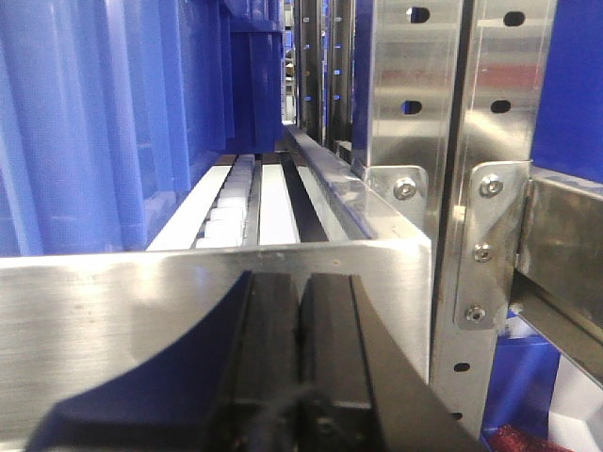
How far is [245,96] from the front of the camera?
613 millimetres

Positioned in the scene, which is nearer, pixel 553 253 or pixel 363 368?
pixel 363 368

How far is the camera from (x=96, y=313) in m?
0.156

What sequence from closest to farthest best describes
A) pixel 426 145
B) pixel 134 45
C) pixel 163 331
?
1. pixel 163 331
2. pixel 134 45
3. pixel 426 145

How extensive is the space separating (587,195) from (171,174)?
0.229m

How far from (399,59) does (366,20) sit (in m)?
0.028

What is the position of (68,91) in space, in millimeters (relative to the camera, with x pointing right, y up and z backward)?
(-70, 36, -148)

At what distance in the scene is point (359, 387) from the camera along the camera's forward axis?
7.5cm

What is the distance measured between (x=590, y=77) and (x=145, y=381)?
1.078 feet

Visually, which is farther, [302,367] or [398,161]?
[398,161]

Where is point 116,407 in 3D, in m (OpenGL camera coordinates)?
(-0.023, -0.027, -0.061)

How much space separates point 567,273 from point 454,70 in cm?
13.6

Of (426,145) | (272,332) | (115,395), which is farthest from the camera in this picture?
(426,145)

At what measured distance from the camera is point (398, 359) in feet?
0.272

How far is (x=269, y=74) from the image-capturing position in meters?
0.613

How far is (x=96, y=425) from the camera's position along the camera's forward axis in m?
0.056

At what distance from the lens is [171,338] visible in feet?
0.484

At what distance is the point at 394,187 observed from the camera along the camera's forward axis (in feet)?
0.922

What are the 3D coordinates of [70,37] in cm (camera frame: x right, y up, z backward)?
(-6.8, 5.2, -14.5)

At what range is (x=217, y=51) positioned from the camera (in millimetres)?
397

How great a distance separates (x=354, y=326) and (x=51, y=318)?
0.114 meters

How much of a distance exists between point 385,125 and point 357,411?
21.6cm

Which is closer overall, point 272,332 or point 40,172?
point 272,332
